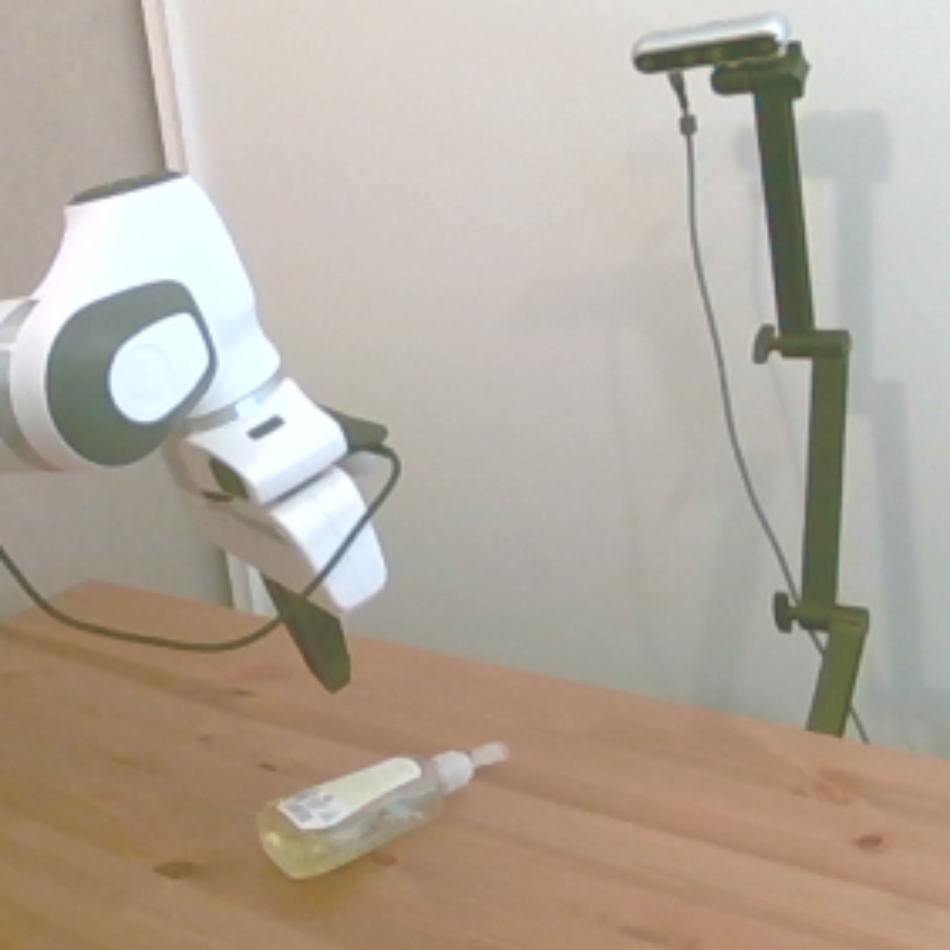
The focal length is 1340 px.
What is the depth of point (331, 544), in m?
0.725
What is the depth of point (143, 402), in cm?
67.0
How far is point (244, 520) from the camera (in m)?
0.802
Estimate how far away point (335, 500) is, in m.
0.727
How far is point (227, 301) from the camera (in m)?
0.730
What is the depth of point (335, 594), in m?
0.730
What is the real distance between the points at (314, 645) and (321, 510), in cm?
14.1
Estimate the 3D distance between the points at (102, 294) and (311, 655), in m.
0.292
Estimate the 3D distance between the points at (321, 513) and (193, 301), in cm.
13.3
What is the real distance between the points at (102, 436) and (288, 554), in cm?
15.1
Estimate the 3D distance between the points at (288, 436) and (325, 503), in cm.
4.2
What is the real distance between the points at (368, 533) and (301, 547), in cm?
4.0
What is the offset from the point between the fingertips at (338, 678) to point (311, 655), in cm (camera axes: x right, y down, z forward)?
-1.8, -1.8, -1.7
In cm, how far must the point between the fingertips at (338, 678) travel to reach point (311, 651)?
3.4
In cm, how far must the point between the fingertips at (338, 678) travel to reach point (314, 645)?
4.3
